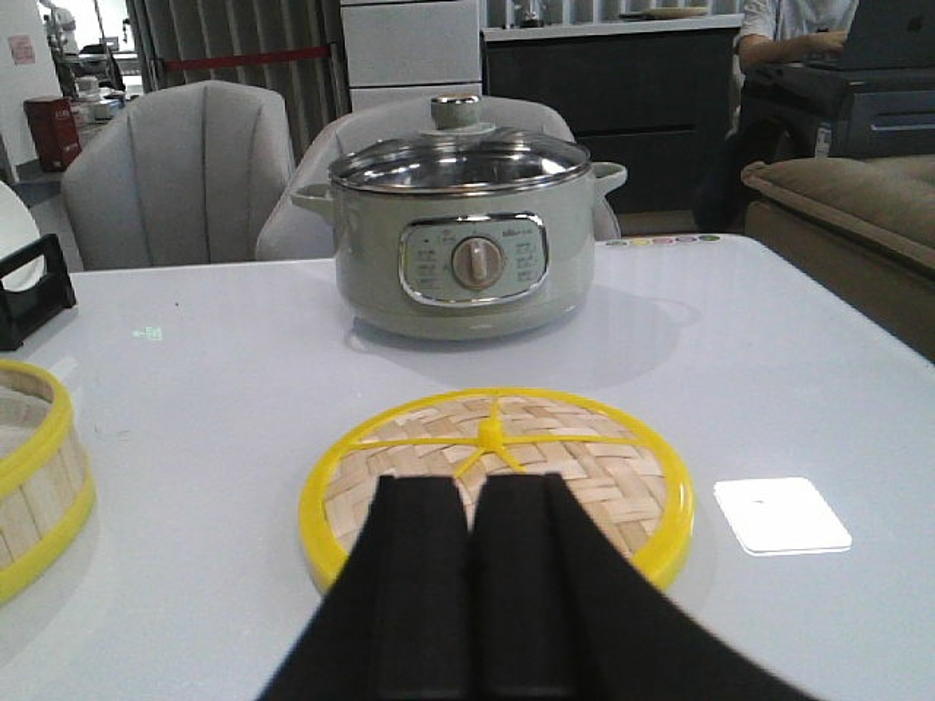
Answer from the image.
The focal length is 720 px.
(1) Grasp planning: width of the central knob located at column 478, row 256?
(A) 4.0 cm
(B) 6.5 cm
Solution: (A)
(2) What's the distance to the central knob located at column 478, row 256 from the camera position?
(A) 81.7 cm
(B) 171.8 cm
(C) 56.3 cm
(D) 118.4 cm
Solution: (C)
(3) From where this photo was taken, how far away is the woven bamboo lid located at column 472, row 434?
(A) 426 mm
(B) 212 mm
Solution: (A)
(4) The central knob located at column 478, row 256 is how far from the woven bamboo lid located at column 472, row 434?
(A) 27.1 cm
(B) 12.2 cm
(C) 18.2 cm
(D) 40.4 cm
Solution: (C)
